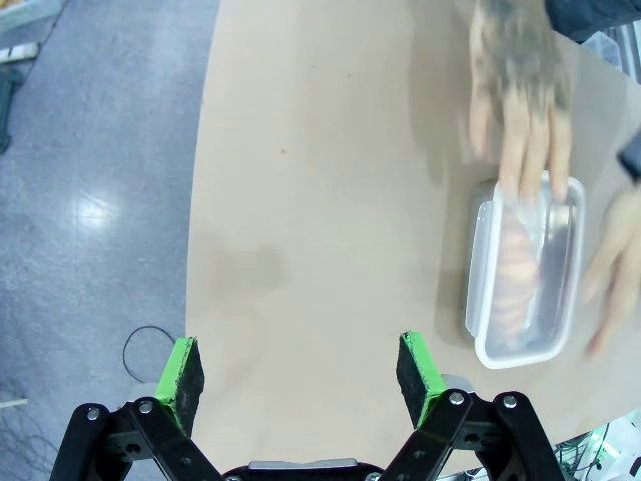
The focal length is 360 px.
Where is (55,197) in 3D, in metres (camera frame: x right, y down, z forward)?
(-0.945, -0.185, 1.097)

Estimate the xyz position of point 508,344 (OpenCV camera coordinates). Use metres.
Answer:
(0.210, 0.103, 0.342)

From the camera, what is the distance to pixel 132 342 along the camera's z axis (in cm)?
120.8

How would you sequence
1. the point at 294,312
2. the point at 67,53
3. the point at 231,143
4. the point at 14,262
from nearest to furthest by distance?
the point at 231,143, the point at 294,312, the point at 67,53, the point at 14,262

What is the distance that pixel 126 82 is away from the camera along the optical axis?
1.08 meters

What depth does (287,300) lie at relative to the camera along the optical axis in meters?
0.34

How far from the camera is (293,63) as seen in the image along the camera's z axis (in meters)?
0.31

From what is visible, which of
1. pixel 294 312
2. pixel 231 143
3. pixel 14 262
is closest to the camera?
pixel 231 143

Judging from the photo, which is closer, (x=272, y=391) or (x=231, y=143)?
(x=231, y=143)

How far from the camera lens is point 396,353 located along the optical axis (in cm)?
35.8

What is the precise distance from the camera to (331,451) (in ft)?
1.21

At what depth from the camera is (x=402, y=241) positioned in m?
0.34

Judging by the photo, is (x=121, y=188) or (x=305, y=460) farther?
(x=121, y=188)

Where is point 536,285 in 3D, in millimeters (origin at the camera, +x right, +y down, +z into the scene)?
(243, 40, 343)

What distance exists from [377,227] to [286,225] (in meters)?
0.09

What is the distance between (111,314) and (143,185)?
0.48 metres

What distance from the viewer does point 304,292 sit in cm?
33.8

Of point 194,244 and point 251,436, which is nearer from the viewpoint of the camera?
point 194,244

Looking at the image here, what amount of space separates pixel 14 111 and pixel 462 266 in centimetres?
159.8

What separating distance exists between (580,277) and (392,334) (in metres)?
0.27

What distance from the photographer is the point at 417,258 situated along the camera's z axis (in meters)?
0.35

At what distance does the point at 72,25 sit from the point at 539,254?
63.41 inches

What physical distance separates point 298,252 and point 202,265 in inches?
3.51
